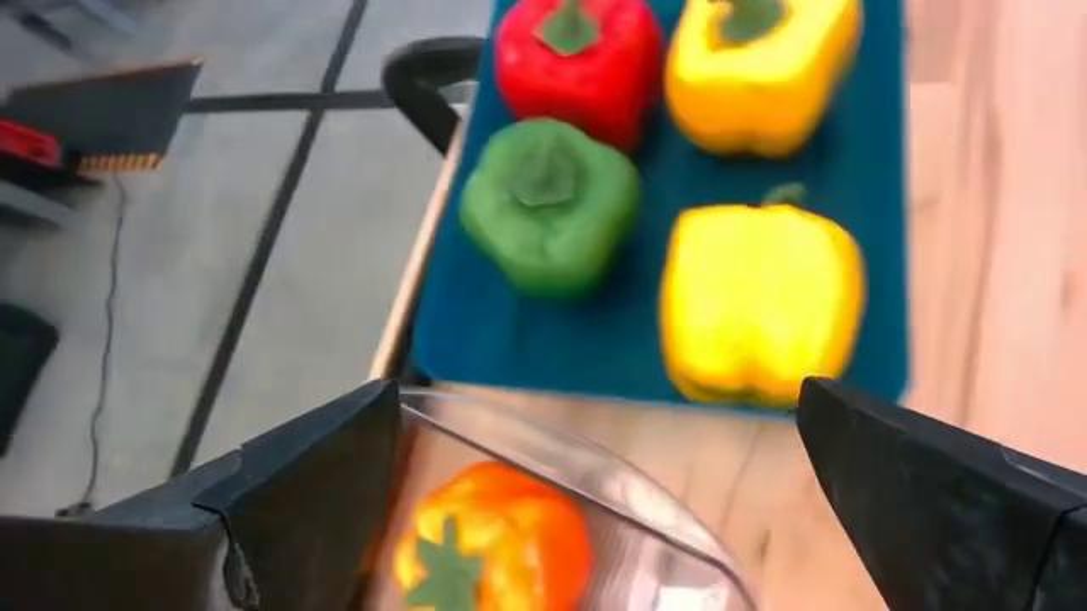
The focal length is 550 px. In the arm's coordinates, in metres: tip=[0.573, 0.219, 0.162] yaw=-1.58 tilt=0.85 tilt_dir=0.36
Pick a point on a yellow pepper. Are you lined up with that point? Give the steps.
Yellow pepper: pixel (765, 269)
Where the gripper would land if lowered straight down: (706, 488)
Gap right in the image ≈ 0.037 m
Gap up in the image ≈ 0.064 m
Image right, in the arm's axes = (cos(yaw), sin(yaw)) = (cos(-1.58), sin(-1.58)) = (-0.009, -1.000)
Image up, in the arm's axes = (-sin(yaw), cos(yaw)) = (1.000, -0.009)
Move = gap right · image right + gap up · image up = 0.037 · (-0.009, -1.000) + 0.064 · (1.000, -0.009) = (0.064, -0.038) m
New position = tip + move = (0.573, 0.219) + (0.064, -0.038) = (0.637, 0.181) m
Distance to move = √(0.064² + (-0.038)²) = 0.074 m
Lined up (within 0.02 m)? 0.074 ≥ 0.02, so no
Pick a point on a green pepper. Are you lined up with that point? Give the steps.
Green pepper: pixel (549, 197)
Where the gripper would land if lowered straight down: (706, 488)
Gap right in the image ≈ -0.038 m
Gap up in the image ≈ 0.107 m
Image right, in the arm's axes = (cos(yaw), sin(yaw)) = (cos(-1.58), sin(-1.58)) = (-0.009, -1.000)
Image up, in the arm's axes = (-sin(yaw), cos(yaw)) = (1.000, -0.009)
Move = gap right · image right + gap up · image up = -0.038 · (-0.009, -1.000) + 0.107 · (1.000, -0.009) = (0.107, 0.037) m
New position = tip + move = (0.573, 0.219) + (0.107, 0.037) = (0.680, 0.256) m
Distance to move = √(0.107² + 0.037²) = 0.113 m
Lined up (within 0.02 m)? 0.113 ≥ 0.02, so no
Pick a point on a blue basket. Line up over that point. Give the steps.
Blue basket: pixel (500, 338)
Where the gripper would land if lowered straight down: (706, 488)
Gap right in the image ≈ -0.088 m
Gap up in the image ≈ 0.073 m
Image right, in the arm's axes = (cos(yaw), sin(yaw)) = (cos(-1.58), sin(-1.58)) = (-0.009, -1.000)
Image up, in the arm's axes = (-sin(yaw), cos(yaw)) = (1.000, -0.009)
Move = gap right · image right + gap up · image up = -0.088 · (-0.009, -1.000) + 0.073 · (1.000, -0.009) = (0.074, 0.087) m
New position = tip + move = (0.573, 0.219) + (0.074, 0.087) = (0.647, 0.306) m
Distance to move = √(0.074² + 0.087²) = 0.114 m
Lined up before moving (within 0.02 m)? 0.114 ≥ 0.02, so no
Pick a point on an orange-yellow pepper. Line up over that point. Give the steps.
Orange-yellow pepper: pixel (515, 562)
Where the gripper would land if lowered straight down: (706, 488)
Gap right in the image ≈ -0.061 m
Gap up in the image ≈ -0.029 m
Image right, in the arm's axes = (cos(yaw), sin(yaw)) = (cos(-1.58), sin(-1.58)) = (-0.009, -1.000)
Image up, in the arm's axes = (-sin(yaw), cos(yaw)) = (1.000, -0.009)
Move = gap right · image right + gap up · image up = -0.061 · (-0.009, -1.000) + (-0.029) · (1.000, -0.009) = (-0.028, 0.061) m
New position = tip + move = (0.573, 0.219) + (-0.028, 0.061) = (0.545, 0.280) m
Distance to move = √((-0.028)² + 0.061²) = 0.067 m
Lined up before moving (within 0.02 m)? 0.067 ≥ 0.02, so no
